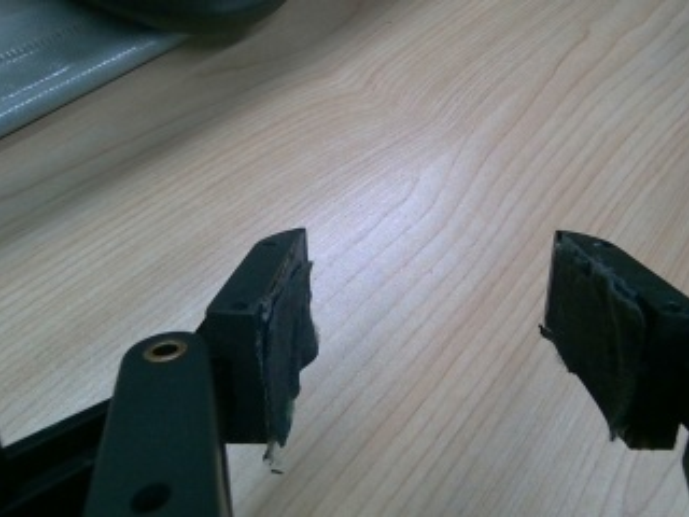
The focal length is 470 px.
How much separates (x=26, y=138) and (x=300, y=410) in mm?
137

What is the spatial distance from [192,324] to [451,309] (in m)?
0.088

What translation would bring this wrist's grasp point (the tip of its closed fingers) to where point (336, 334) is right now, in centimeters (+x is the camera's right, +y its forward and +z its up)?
(-2.2, 4.7, -2.4)

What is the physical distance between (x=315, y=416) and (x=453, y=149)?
0.124 m

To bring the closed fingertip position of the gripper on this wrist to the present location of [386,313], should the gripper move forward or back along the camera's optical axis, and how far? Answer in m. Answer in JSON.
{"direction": "forward", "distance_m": 0.053}

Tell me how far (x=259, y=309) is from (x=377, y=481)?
92mm

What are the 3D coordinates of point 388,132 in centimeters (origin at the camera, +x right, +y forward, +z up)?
(1.9, 20.0, 5.4)

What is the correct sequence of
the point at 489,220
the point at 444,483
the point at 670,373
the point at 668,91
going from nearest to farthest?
the point at 670,373
the point at 444,483
the point at 489,220
the point at 668,91

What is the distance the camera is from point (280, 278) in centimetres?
8.3

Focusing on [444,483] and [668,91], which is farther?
[668,91]

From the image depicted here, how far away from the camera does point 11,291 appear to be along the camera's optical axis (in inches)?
5.97

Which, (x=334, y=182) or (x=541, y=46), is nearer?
(x=334, y=182)

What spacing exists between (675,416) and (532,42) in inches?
8.87

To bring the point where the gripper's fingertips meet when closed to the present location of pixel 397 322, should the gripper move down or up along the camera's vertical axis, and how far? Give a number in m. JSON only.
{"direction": "down", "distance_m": 0.020}

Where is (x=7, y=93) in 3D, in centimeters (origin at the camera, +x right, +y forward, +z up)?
(-11.8, 17.4, 5.8)

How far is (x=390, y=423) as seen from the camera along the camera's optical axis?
0.483ft

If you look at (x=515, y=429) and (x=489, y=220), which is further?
(x=489, y=220)

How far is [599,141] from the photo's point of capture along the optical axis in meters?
0.215

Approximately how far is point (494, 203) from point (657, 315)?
0.424ft

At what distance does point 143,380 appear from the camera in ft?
0.212

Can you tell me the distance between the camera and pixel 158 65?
0.199 m

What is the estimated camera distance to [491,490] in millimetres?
142

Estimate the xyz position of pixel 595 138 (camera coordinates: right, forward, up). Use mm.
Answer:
(121, 215, 58)

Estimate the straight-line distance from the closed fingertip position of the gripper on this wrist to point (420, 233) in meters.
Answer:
0.071

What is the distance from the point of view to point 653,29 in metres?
0.263

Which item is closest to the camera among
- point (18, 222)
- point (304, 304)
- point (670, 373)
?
point (670, 373)

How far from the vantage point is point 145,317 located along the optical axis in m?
0.153
